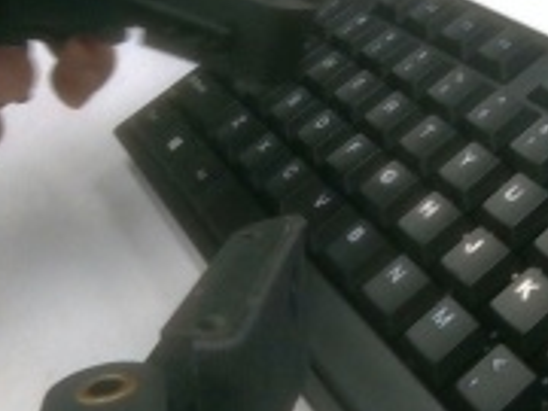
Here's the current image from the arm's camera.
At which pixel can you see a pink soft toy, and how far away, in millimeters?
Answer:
I can't answer that: there isn't a pink soft toy in the photo.
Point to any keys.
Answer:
(494, 114)
